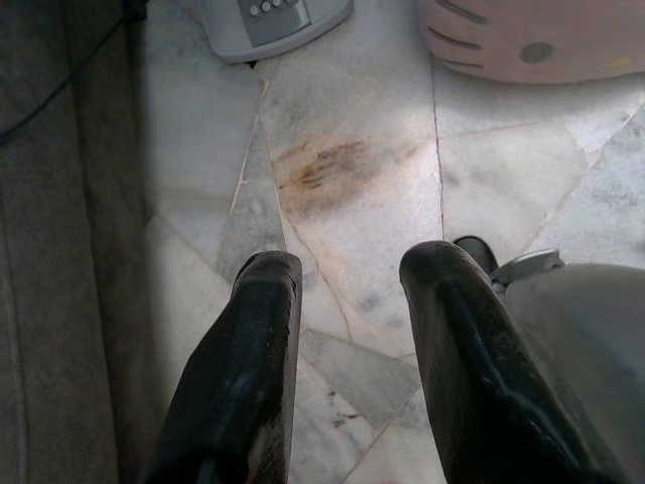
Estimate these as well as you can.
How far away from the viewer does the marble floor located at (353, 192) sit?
Approximately 62.5 cm.
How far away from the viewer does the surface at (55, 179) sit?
Approximately 41.8 cm.
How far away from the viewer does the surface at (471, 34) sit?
Approximately 45.9 cm.
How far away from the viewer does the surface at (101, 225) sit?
Approximately 50.5 cm.
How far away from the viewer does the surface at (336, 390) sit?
Approximately 64.0 cm.
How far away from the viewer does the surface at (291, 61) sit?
Approximately 63.9 cm.
